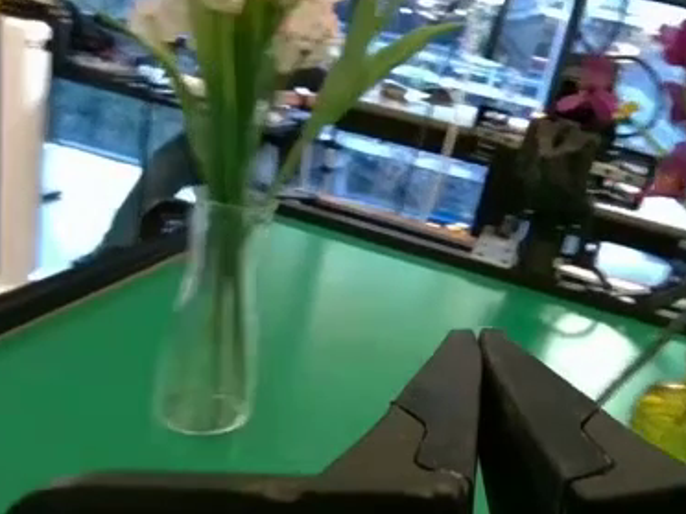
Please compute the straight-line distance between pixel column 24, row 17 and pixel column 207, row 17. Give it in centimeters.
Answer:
Around 217.4 centimeters, point to point.
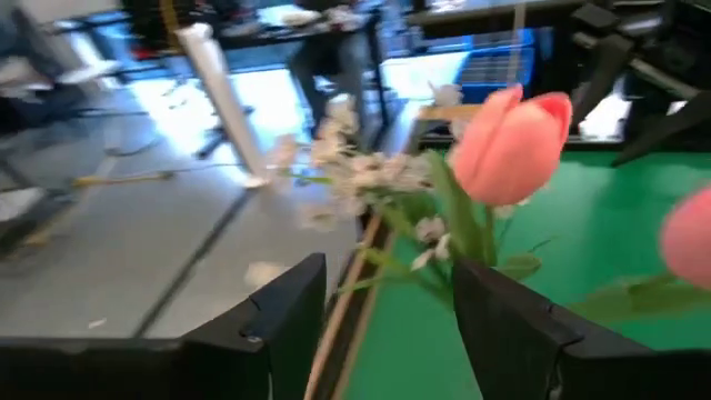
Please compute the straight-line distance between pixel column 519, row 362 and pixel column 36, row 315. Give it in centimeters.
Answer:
Around 256.2 centimeters, point to point.
